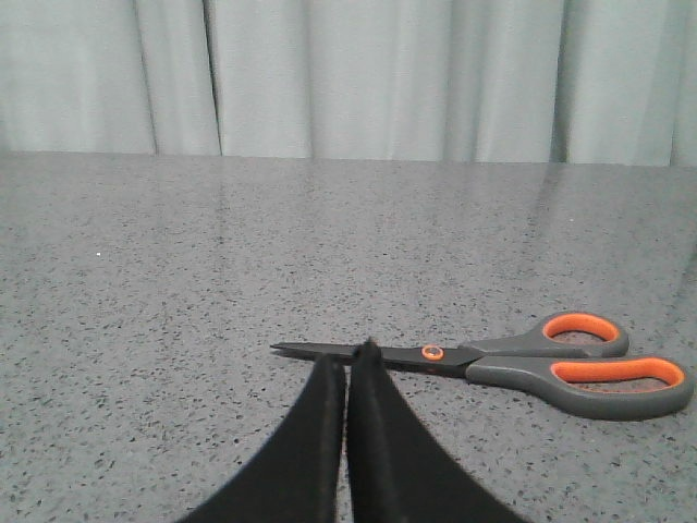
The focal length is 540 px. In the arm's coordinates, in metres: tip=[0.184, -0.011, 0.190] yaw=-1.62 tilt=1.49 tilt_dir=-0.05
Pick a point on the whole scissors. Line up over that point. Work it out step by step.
Whole scissors: pixel (512, 361)
Going straight down, the gripper lands: below the picture
Offset right in the picture ≈ 0.084 m
Offset up in the picture ≈ 0.120 m
Picture right, in the arm's axes = (cos(yaw), sin(yaw)) = (cos(-1.62), sin(-1.62)) = (-0.049, -0.999)
Picture up, in the arm's axes = (-sin(yaw), cos(yaw)) = (0.999, -0.049)
Move = offset right * picture right + offset up * picture up = 0.084 * (-0.049, -0.999) + 0.120 * (0.999, -0.049) = (0.116, -0.090) m
Target = tip + move = (0.184, -0.011) + (0.116, -0.090) = (0.300, -0.101) m
Distance to move = sqrt(0.116^2 + (-0.090)^2) = 0.147 m
Lined up already (within 0.02 m)? 0.147 >= 0.02, so no
